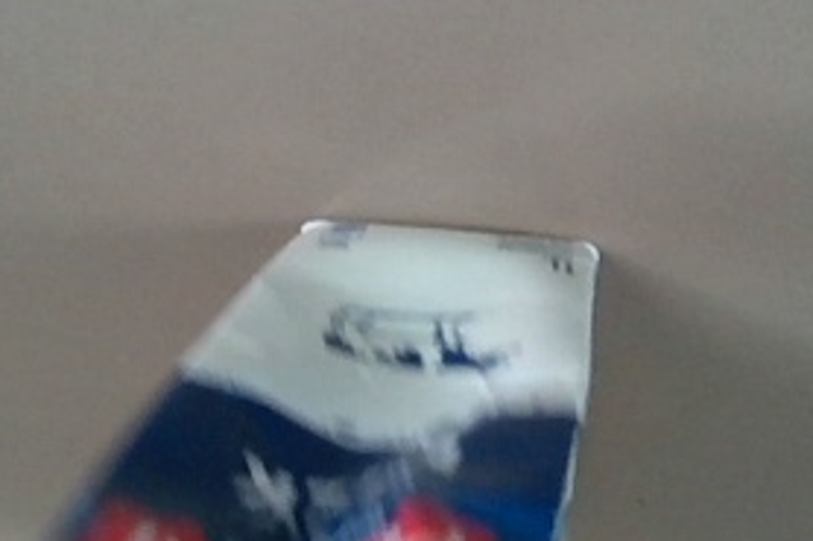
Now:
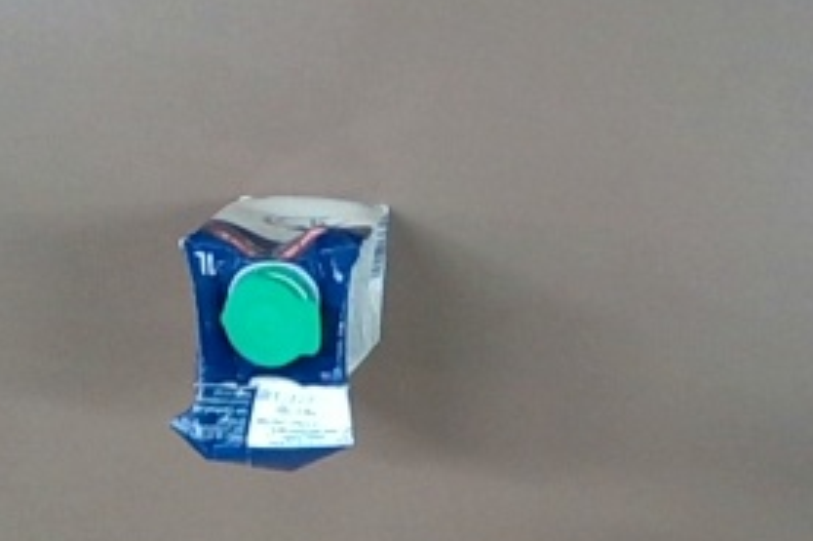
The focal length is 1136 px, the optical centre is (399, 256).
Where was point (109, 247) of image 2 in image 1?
[75, 297]
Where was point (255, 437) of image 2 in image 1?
out of view
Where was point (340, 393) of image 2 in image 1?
out of view
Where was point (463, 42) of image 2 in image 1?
out of view
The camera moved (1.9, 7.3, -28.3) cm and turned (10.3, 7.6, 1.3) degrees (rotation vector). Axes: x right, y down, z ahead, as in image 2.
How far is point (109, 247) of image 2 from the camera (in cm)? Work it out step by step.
Same point in image 1: (75, 297)
Lens distortion: small
With the camera's turn undone = (75, 297) rotated by (-10.3, -7.6, -1.3) degrees = (-103, 522)
Parallax in y = 522 - 247 = 275 px
Pixels from centre = 522 - 256 = 266 px
Depth = (focal length * move down - pixels from centre * move ahead) / parallax = (1136 * 7.3 - 266 * (-28.3)) / 275 = (8292.8 - (-7527.8)) / 275 = 15820.6 / 275 = 57.5 cm
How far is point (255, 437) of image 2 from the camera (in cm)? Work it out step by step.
Same point in image 1: out of view, so can't triangulate
Depth by eye ~ 38.3 cm
